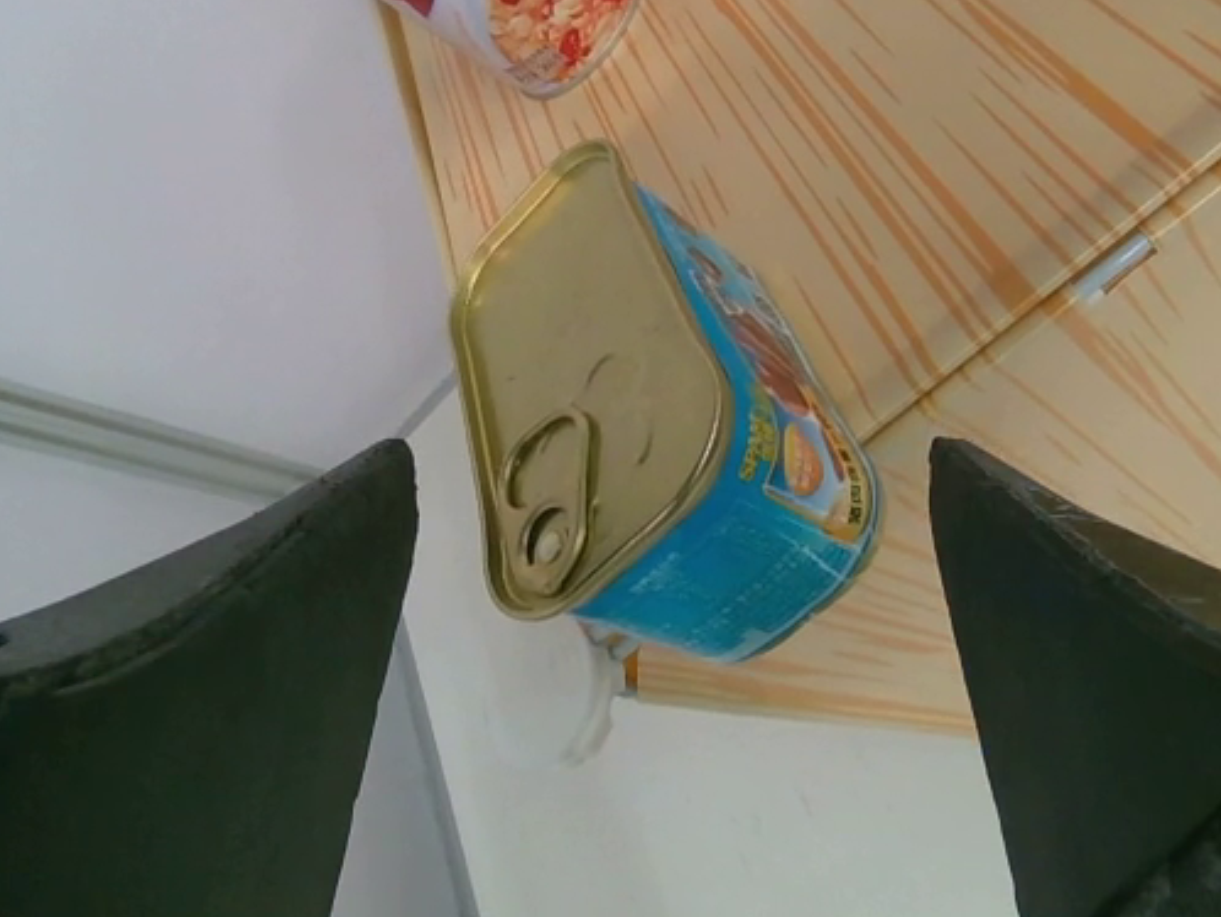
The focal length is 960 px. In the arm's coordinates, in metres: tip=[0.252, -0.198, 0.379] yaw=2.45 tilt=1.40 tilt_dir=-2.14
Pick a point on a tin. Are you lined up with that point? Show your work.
Tin: at (680, 491)
Spot straight below the gripper: (669, 463)
Error right in the picture ≈ 0.004 m
Error up in the picture ≈ -0.005 m
Picture right, in the arm's axes = (cos(yaw), sin(yaw)) = (cos(2.45), sin(2.45)) = (-0.770, 0.638)
Picture up, in the arm's axes = (-sin(yaw), cos(yaw)) = (-0.638, -0.770)
Move = error right × picture right + error up × picture up = 0.004 × (-0.770, 0.638) + (-0.005) × (-0.638, -0.770) = (0.000, 0.006) m
New position = tip + move = (0.252, -0.198) + (0.000, 0.006) = (0.252, -0.192) m
Distance to move = √(0.000² + 0.006²) = 0.006 m
Lined up (within 0.02 m)? 0.006 < 0.02, so yes
